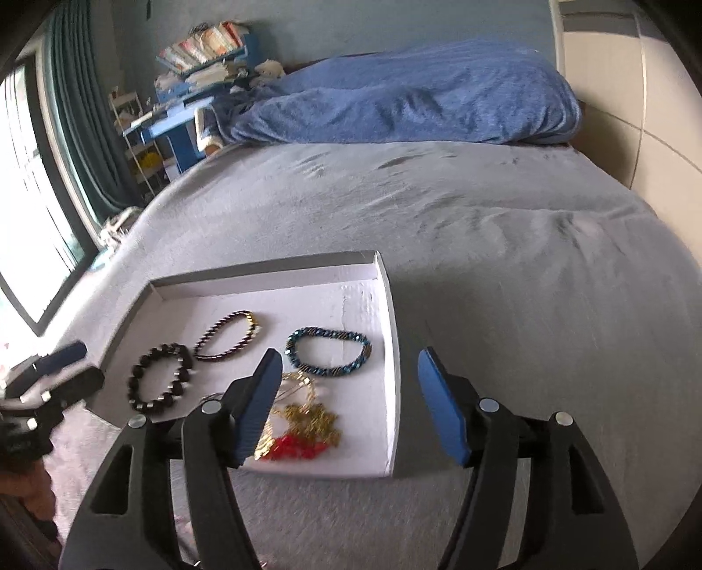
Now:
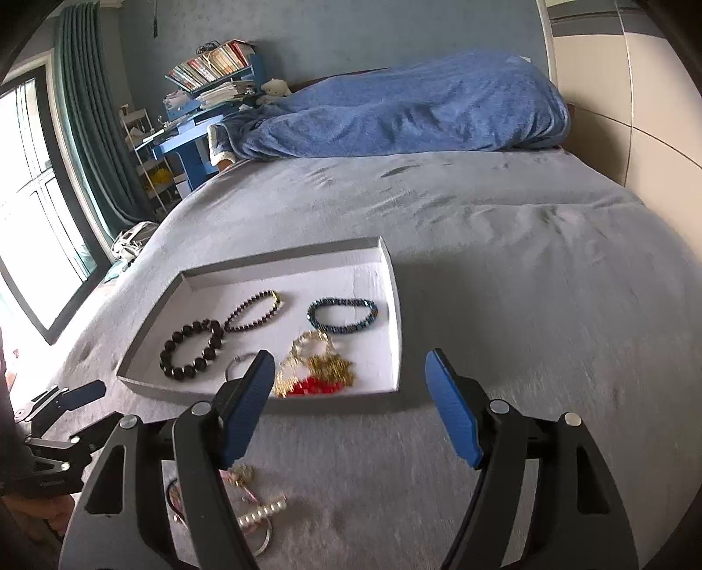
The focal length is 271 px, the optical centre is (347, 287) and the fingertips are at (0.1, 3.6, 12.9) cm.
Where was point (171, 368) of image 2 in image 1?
[138, 401]
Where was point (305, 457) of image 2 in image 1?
[284, 525]
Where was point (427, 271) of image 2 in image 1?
[432, 293]
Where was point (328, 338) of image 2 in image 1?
[310, 382]
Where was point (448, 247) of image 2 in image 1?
[456, 261]
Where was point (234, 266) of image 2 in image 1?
[206, 278]
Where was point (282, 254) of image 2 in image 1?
[260, 266]
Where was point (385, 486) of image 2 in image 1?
[373, 559]
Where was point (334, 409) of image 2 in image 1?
[317, 474]
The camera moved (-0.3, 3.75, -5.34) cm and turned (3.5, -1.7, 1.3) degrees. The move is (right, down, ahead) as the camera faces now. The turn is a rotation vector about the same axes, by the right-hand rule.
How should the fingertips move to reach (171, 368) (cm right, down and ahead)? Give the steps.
Same point in image 1: (138, 401)
Lens distortion: too large to triangulate
Estimated depth ≈ 23.5 cm
Right of the camera ≈ -18.8 cm
Down from the camera ≈ 8.6 cm
From the fingertips = (right, down, depth) - fingertips = (-18.8, 8.6, 23.5) - (0.1, 3.6, 12.9) = (-18.9, 5.0, 10.6) cm
Between the fingers? no
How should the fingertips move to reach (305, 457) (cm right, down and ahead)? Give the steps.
Same point in image 1: (284, 525)
Lens distortion: too large to triangulate
Estimated depth ≈ 16.4 cm
Right of the camera ≈ -3.0 cm
Down from the camera ≈ 12.2 cm
From the fingertips = (right, down, depth) - fingertips = (-3.0, 12.2, 16.4) - (0.1, 3.6, 12.9) = (-3.1, 8.6, 3.5) cm
Between the fingers? no
